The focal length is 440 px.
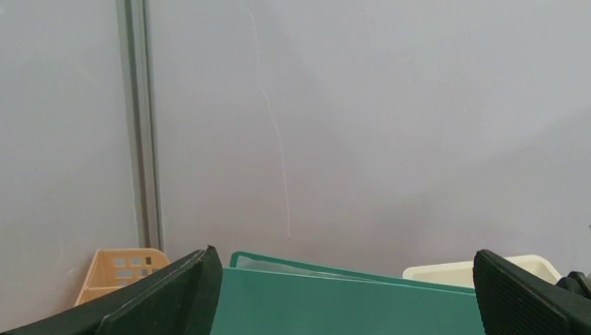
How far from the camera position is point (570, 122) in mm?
622

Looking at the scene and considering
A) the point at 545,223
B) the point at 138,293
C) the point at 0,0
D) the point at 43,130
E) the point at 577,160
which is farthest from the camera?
the point at 545,223

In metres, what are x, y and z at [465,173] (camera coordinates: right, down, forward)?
(0.273, 0.009, 0.677)

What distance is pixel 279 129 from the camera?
27.08 inches

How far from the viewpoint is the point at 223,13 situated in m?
0.631

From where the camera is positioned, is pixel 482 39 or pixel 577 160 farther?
pixel 577 160

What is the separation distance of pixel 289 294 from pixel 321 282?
0.022 metres

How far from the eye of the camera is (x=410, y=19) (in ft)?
1.966

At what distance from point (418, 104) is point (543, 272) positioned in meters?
0.340

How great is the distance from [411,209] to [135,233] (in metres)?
0.459

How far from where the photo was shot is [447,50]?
23.94 inches

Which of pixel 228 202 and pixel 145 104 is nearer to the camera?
pixel 145 104

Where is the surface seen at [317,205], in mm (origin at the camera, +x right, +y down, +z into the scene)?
(39, 63, 733)

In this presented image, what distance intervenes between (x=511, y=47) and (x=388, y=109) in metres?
0.193

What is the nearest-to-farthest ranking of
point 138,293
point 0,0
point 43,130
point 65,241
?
point 138,293 → point 0,0 → point 43,130 → point 65,241

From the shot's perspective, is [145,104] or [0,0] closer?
[0,0]

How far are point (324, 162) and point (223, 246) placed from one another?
0.248m

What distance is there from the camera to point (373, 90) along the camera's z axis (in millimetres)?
644

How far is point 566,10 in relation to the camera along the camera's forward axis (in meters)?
0.567

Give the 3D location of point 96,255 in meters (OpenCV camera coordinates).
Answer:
(-0.263, 0.117, 0.609)

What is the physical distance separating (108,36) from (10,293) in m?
0.336

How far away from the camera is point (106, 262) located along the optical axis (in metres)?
0.624

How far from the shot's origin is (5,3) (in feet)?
1.439
